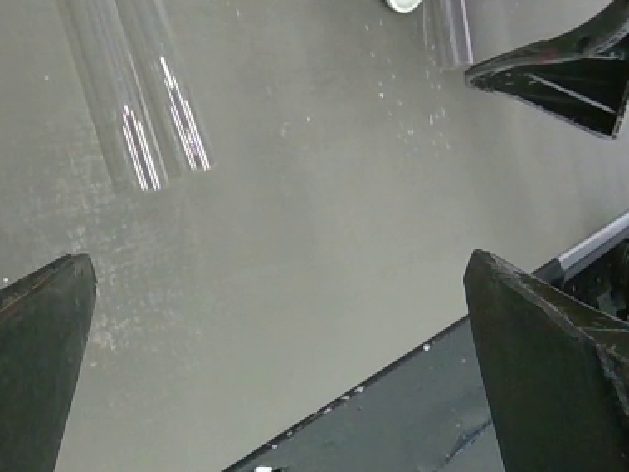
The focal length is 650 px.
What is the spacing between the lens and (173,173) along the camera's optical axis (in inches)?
10.09

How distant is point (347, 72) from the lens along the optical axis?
1.063 ft

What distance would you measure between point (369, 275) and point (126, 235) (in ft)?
0.44

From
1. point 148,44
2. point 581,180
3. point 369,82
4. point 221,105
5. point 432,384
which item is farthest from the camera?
point 581,180

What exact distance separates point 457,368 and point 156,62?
237mm

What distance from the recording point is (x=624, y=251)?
19.28 inches

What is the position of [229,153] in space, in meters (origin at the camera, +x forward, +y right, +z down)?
(0.275, -0.036, -0.035)

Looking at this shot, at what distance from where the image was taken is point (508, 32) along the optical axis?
426mm

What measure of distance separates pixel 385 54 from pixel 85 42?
169 mm

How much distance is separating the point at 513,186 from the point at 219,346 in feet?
0.79

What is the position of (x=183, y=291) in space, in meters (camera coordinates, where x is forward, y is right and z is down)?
(0.259, -0.053, 0.022)

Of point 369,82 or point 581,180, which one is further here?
point 581,180

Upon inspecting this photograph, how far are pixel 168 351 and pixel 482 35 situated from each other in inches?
11.06

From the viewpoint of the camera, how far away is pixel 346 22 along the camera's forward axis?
324mm

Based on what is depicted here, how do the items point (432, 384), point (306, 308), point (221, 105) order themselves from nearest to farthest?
1. point (221, 105)
2. point (306, 308)
3. point (432, 384)

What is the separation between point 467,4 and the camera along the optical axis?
396mm

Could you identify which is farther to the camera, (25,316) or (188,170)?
(188,170)

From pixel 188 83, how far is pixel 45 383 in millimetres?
167

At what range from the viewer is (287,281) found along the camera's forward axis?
0.968 ft

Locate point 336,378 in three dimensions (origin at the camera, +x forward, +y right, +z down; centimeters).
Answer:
(31.4, 1.0, 6.7)

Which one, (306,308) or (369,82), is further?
(369,82)

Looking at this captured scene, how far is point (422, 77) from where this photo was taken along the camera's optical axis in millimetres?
365

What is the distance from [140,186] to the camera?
24.6cm
